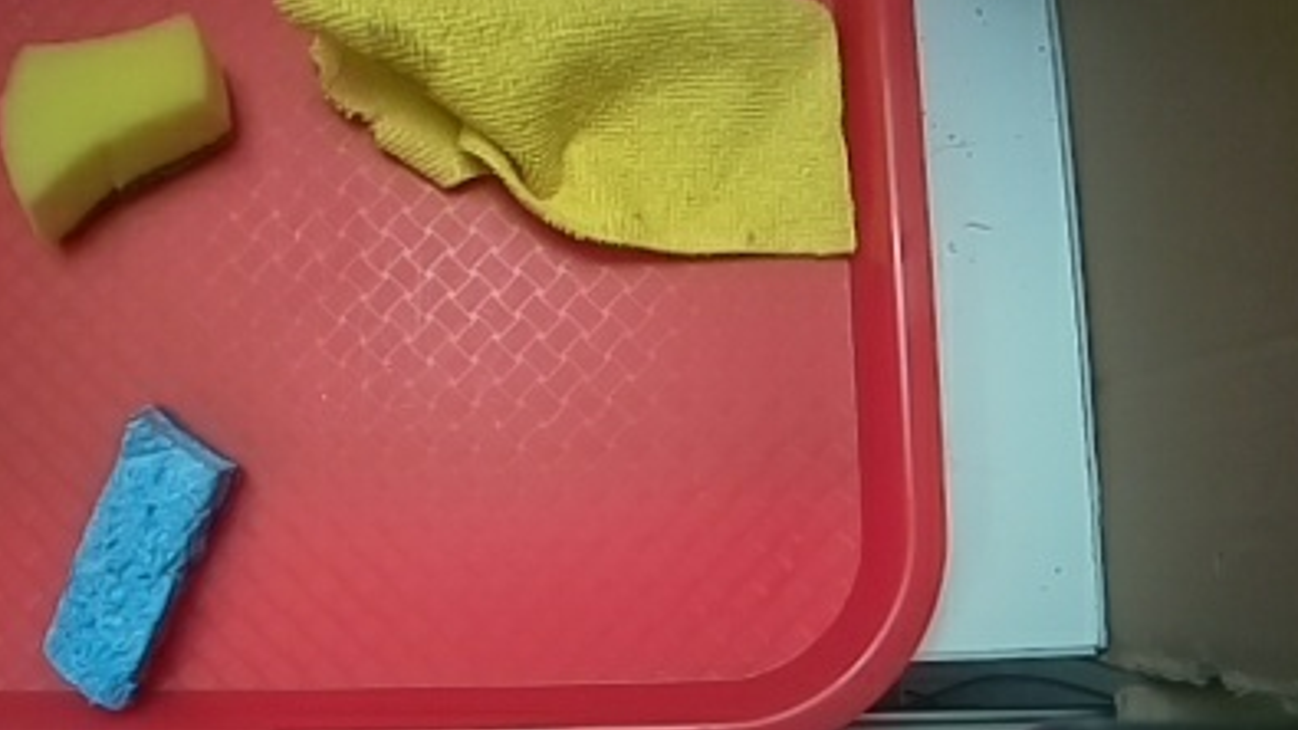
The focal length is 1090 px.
- depth from camera for the green sponge at [113, 120]
I need it in inches.
= 10.5
- how wide would u say the green sponge at [113, 120] is
I need it in inches.
= 1.4
- So how long's the green sponge at [113, 120], in inches?
= 2.3
